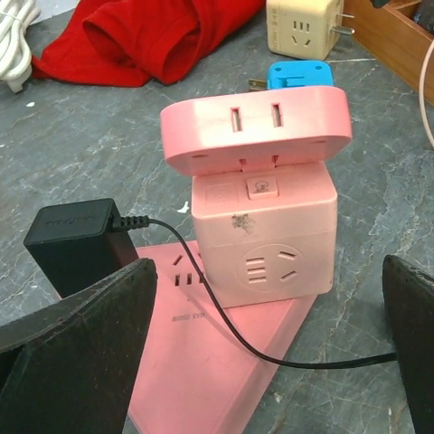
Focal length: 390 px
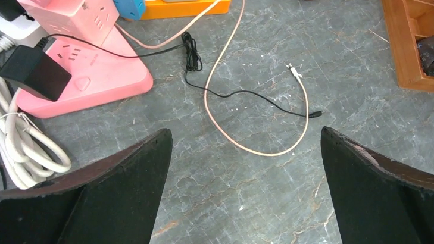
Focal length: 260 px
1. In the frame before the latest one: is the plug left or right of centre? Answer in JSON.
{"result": "left"}
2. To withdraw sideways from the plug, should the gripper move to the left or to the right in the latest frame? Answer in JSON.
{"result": "right"}
